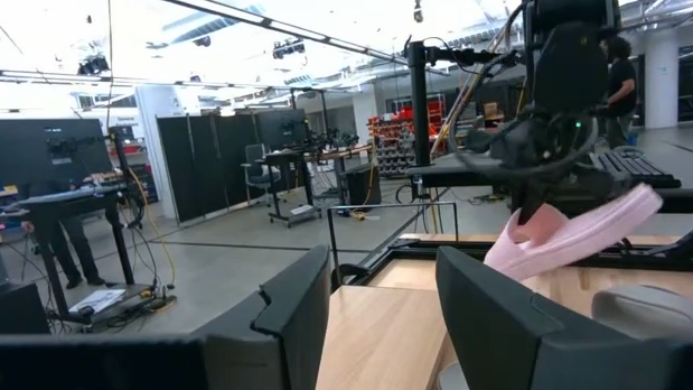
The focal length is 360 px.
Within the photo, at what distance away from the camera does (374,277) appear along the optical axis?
0.788 metres

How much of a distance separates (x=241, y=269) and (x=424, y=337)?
111.71 inches

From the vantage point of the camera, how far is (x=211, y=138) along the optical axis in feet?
16.560

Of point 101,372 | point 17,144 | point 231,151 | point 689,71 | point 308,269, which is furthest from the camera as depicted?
point 231,151

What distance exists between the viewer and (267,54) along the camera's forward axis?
5.109 m

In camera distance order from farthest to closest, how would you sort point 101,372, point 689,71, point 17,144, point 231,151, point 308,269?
point 231,151 > point 689,71 > point 17,144 > point 308,269 > point 101,372

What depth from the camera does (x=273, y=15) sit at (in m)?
4.092

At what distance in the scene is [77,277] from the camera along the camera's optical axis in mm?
3047

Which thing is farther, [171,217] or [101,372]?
[171,217]

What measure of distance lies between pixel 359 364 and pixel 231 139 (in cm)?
518.3

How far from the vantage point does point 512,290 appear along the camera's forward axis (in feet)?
0.245

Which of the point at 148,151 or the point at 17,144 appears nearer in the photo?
the point at 17,144

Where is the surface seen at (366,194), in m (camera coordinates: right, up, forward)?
(0.229, 0.006, 4.091)

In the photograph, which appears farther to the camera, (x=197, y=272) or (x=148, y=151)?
(x=148, y=151)

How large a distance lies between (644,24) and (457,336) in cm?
559.5

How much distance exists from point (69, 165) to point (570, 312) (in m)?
3.151

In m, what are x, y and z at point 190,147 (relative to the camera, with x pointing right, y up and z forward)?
(-2.088, 0.639, 4.893)

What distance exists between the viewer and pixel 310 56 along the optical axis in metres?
5.126

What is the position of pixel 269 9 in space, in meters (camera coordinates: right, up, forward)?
(-0.855, 2.056, 4.028)

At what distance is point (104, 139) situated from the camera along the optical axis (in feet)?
8.901

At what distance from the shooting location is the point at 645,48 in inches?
155.14

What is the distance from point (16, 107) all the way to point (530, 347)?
17.805 feet

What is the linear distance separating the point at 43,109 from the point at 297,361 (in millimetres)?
5422
